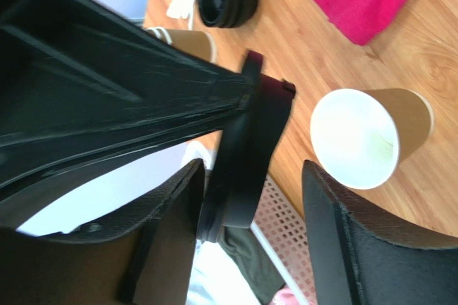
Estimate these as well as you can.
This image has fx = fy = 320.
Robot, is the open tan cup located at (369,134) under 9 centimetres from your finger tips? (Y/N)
N
